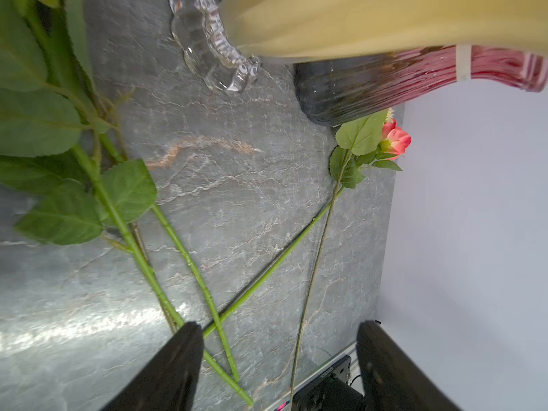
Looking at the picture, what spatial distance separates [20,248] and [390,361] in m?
0.191

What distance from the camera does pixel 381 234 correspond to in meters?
0.589

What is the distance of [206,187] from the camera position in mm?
212

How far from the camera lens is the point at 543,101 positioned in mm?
484

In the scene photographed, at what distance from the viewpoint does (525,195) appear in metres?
0.484

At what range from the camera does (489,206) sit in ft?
1.690

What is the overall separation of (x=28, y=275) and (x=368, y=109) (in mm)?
314

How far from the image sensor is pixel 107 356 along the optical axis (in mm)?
169

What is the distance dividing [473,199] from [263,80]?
0.568 m

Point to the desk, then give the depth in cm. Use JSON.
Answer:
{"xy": [247, 178], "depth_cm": 24.7}

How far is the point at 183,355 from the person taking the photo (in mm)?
83

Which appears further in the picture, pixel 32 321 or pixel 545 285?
pixel 545 285

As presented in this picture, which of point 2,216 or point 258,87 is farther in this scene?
point 258,87

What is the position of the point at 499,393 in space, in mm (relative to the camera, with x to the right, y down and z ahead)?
(469, 365, 479)

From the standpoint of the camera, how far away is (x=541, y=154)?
1.565 ft

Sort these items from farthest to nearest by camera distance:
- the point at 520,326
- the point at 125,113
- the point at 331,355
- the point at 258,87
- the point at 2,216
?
the point at 520,326 → the point at 331,355 → the point at 258,87 → the point at 125,113 → the point at 2,216

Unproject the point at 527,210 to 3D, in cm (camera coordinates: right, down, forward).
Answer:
(53.3, 1.0, 47.9)

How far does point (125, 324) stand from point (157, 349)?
0.124ft
